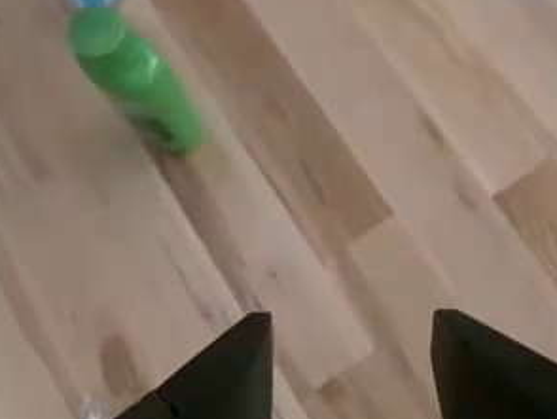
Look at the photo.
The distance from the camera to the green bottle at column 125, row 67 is 23.7 cm.
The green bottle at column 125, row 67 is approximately 2.6 cm in width.
